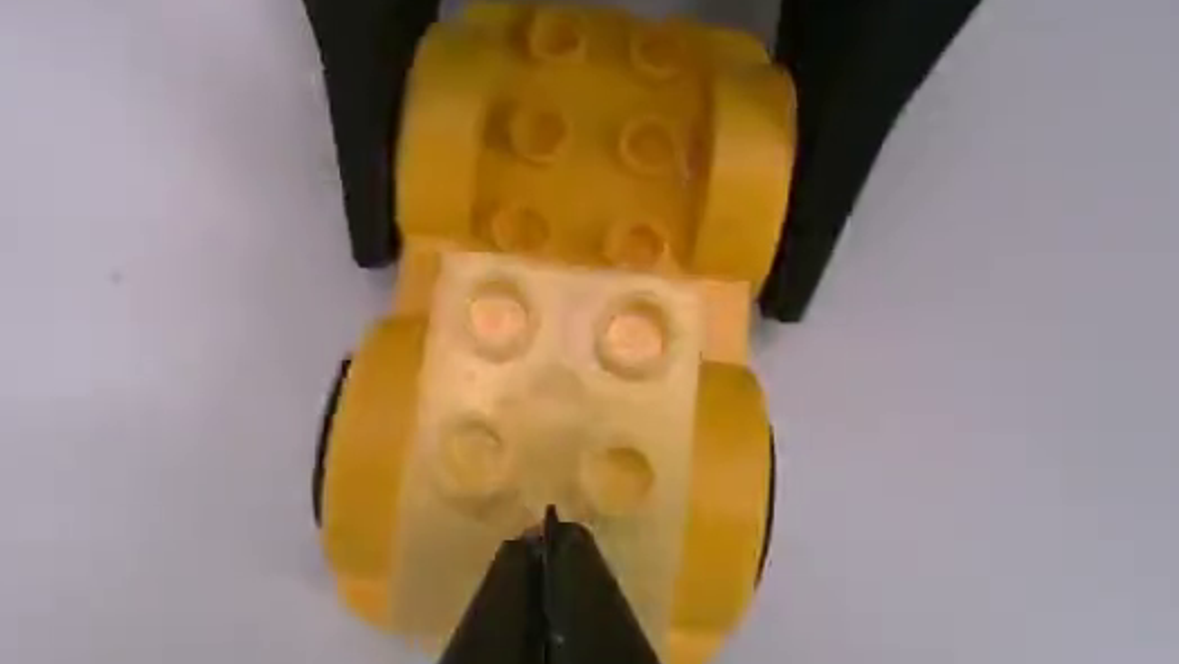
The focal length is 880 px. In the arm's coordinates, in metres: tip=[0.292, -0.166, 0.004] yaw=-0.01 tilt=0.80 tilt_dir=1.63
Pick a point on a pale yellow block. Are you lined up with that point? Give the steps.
Pale yellow block: at (529, 467)
Going straight down, the gripper lands at: (564, 577)
Error right in the picture ≈ -0.002 m
Error up in the picture ≈ 0.012 m
Picture right, in the arm's axes = (cos(yaw), sin(yaw)) = (cos(-0.01), sin(-0.01)) = (1.000, -0.010)
Picture up, in the arm's axes = (-sin(yaw), cos(yaw)) = (0.010, 1.000)
Move = error right · picture right + error up · picture up = -0.002 · (1.000, -0.010) + 0.012 · (0.010, 1.000) = (-0.002, 0.012) m
New position = tip + move = (0.292, -0.166) + (-0.002, 0.012) = (0.290, -0.154) m
Length of the move = √((-0.002)² + 0.012²) = 0.012 m
Lined up (within 0.02 m)? 0.012 < 0.02, so yes
